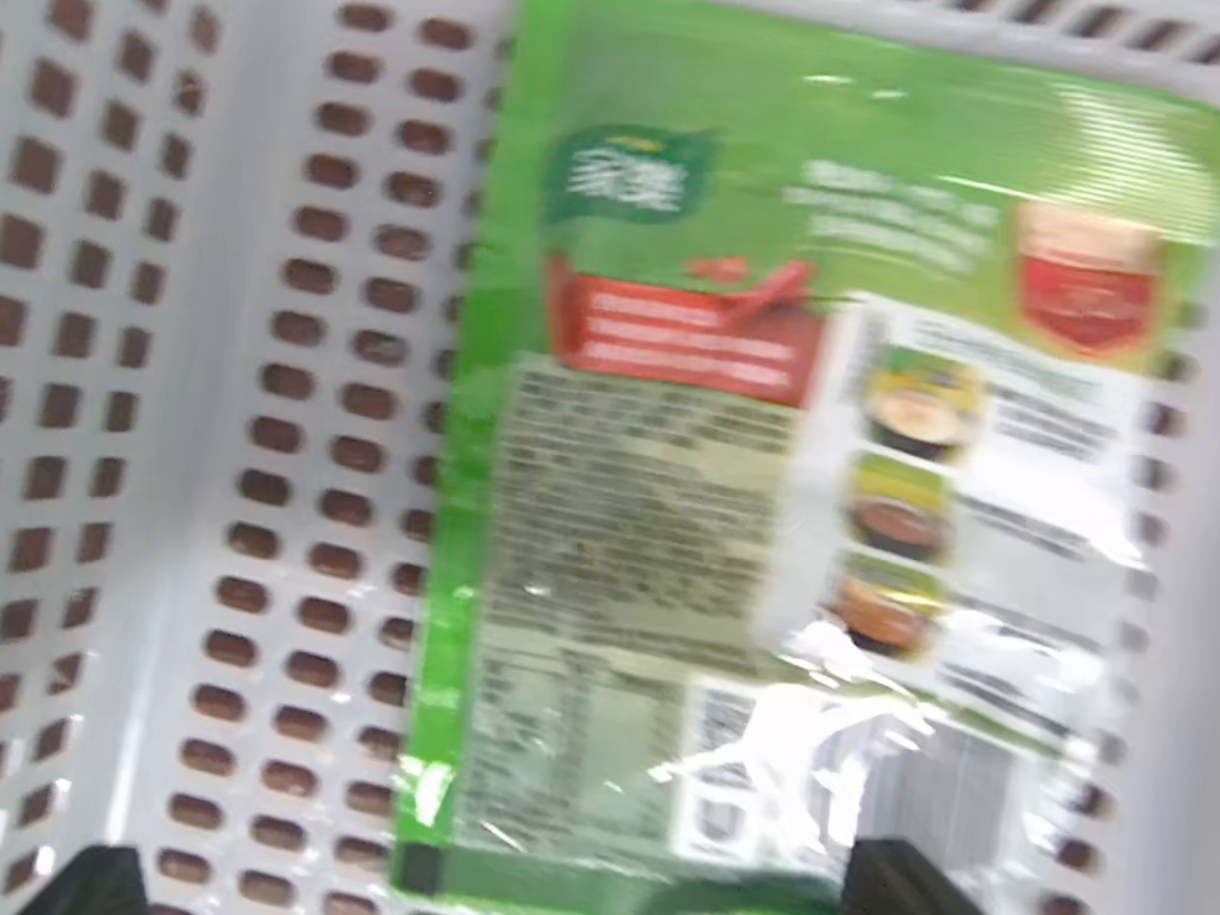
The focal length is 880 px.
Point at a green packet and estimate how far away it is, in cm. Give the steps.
Location: (839, 263)
Edges: (444, 426), (1141, 561)
Size in the image = √((1141 - 444)² + (561 - 426)²) = 710 px
Physical size ≈ 11.6 cm
Depth = focal length · physical size / size in the image = 880 · 11.6 / 710 = 14.4 cm
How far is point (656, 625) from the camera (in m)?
0.148
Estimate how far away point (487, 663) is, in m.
0.155
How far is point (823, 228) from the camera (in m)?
0.153
